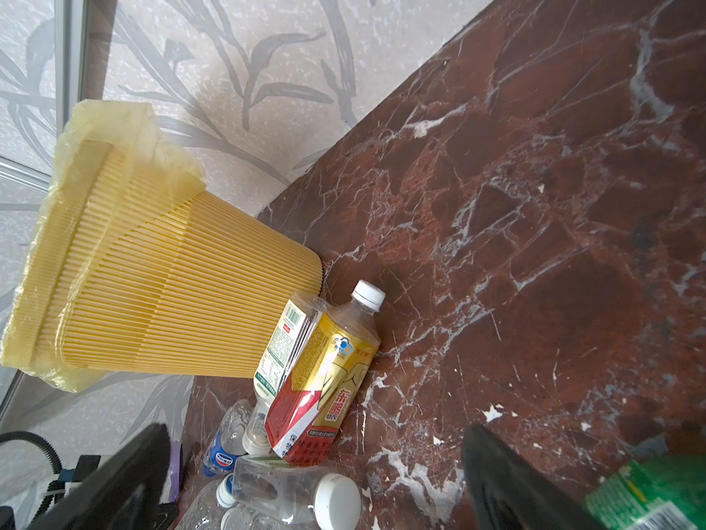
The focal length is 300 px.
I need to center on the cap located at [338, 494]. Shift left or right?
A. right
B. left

A

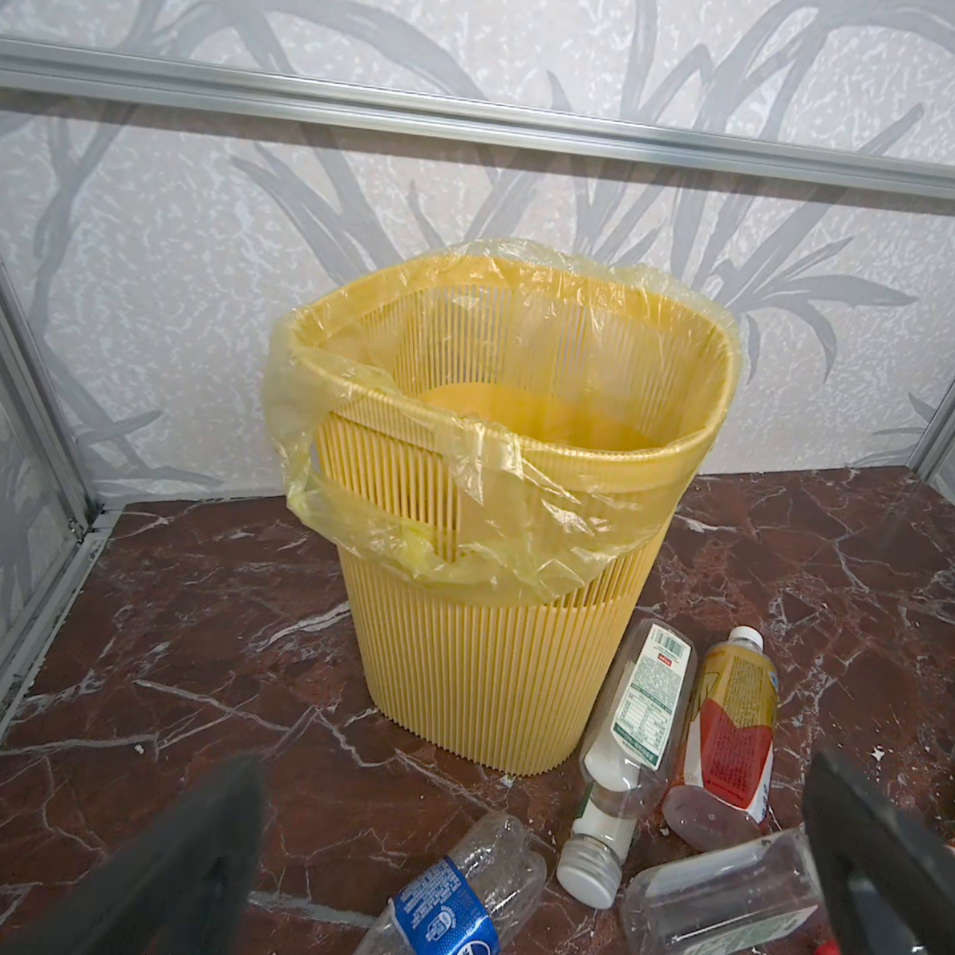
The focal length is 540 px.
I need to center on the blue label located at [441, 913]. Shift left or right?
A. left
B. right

A

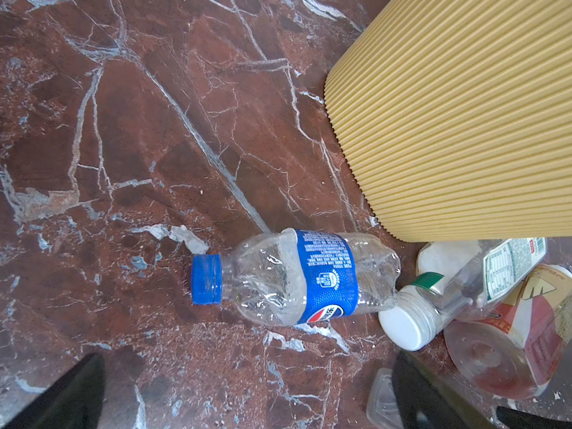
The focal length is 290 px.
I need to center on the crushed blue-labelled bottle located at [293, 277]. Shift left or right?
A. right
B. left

A

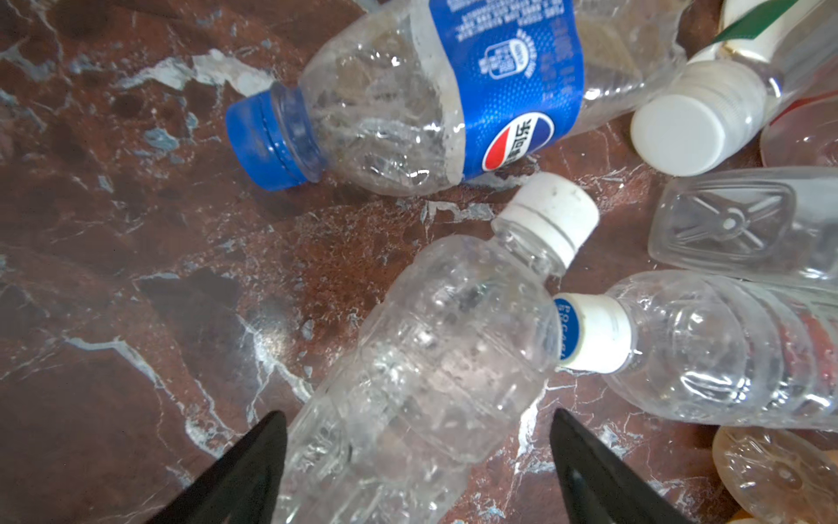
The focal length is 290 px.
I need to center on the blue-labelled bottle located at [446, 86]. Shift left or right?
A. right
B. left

A

